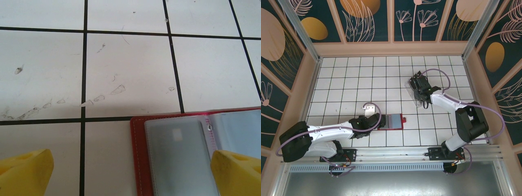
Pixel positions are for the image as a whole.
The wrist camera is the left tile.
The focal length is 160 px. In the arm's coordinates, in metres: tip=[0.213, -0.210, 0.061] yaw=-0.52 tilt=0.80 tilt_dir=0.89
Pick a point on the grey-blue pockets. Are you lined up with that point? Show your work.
Grey-blue pockets: at (175, 155)
Where the gripper would land if lowered vertically: (121, 156)
Error right in the picture ≈ 0.048 m
Error up in the picture ≈ 0.001 m
Picture right, in the arm's axes = (cos(yaw), sin(yaw)) = (cos(-0.52), sin(-0.52)) = (0.868, -0.497)
Picture up, in the arm's axes = (-sin(yaw), cos(yaw)) = (0.497, 0.868)
Move = error right × picture right + error up × picture up = 0.048 × (0.868, -0.497) + 0.001 × (0.497, 0.868) = (0.042, -0.023) m
New position = tip + move = (0.213, -0.210) + (0.042, -0.023) = (0.255, -0.233) m
Length of the move = √(0.042² + (-0.023)²) = 0.048 m
Lined up (within 0.02 m)? 0.048 ≥ 0.02, so no
